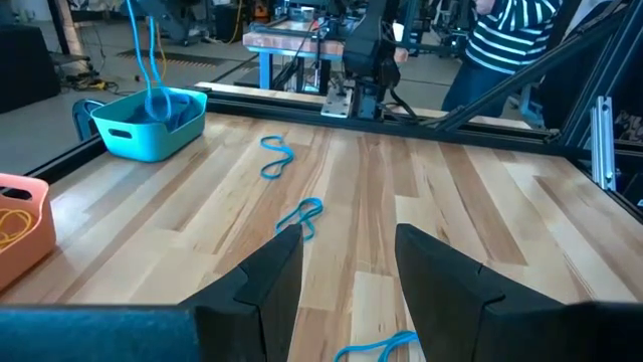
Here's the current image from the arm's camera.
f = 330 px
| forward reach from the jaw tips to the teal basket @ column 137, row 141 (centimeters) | 31.1 |
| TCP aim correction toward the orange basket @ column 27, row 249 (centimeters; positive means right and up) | [-25.0, -8.4] |
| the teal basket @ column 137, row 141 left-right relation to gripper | left |
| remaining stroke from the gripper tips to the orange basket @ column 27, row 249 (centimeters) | 12.9 |
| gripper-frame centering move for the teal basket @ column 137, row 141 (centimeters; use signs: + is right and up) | [-25.0, -3.5] |
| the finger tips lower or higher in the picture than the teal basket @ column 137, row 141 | lower |
